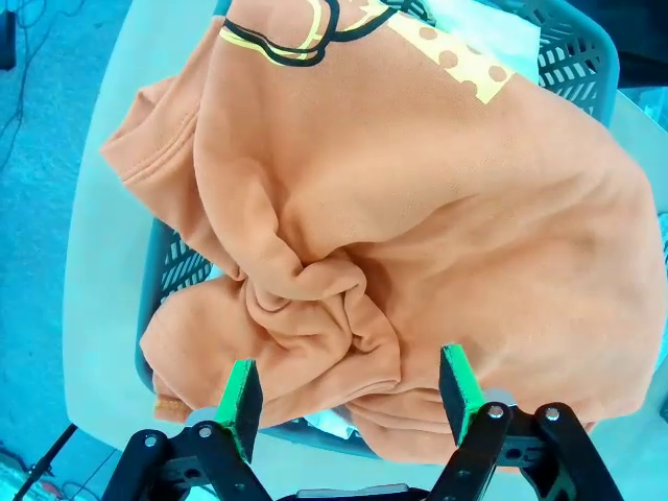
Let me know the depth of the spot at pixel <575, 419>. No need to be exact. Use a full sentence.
The camera sees the spot at pixel <575, 419> at a depth of 0.08 meters.
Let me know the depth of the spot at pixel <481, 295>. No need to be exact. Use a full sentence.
The camera sees the spot at pixel <481, 295> at a depth of 0.15 meters.
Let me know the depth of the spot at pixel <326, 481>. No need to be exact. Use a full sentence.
The camera sees the spot at pixel <326, 481> at a depth of 0.39 meters.
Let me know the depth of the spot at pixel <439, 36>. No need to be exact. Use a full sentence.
The camera sees the spot at pixel <439, 36> at a depth of 0.11 meters.
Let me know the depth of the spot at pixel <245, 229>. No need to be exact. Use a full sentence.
The camera sees the spot at pixel <245, 229> at a depth of 0.16 meters.
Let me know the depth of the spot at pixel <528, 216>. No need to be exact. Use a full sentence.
The camera sees the spot at pixel <528, 216> at a depth of 0.13 meters.
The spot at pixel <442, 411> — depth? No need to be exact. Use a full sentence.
From where the picture was taken, the spot at pixel <442, 411> is about 0.17 meters away.
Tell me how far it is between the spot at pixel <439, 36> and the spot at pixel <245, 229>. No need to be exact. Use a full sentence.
The spot at pixel <439, 36> and the spot at pixel <245, 229> sit about 0.11 meters from each other.
